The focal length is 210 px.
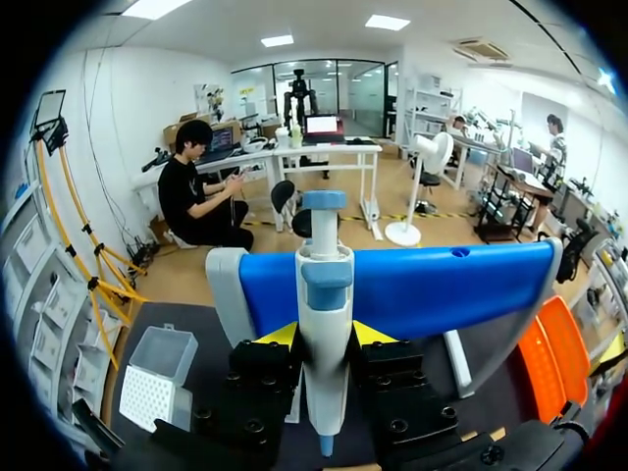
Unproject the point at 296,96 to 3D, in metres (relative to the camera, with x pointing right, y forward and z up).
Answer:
(-0.356, 2.191, 1.942)

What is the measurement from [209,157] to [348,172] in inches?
82.20

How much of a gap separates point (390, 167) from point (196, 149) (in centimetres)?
298.4

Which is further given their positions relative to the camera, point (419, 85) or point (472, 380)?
point (419, 85)

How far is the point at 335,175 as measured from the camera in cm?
294.1

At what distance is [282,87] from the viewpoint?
13.499 feet

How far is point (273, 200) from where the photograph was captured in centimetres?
115.8

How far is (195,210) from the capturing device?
1.07m

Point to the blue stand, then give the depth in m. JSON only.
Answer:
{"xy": [441, 289], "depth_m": 0.116}

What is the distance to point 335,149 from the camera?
138.8 cm

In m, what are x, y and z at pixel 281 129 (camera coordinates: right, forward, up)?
(-0.317, 1.341, 0.860)

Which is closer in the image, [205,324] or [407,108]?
[205,324]

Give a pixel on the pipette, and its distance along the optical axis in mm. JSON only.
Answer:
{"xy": [325, 295], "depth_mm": 83}

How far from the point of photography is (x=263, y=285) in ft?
0.37

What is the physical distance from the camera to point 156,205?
6.087 ft

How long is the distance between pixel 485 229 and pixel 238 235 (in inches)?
90.01

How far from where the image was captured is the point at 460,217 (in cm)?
199.3

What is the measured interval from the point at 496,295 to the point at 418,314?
72 millimetres

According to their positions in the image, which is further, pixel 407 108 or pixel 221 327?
pixel 407 108
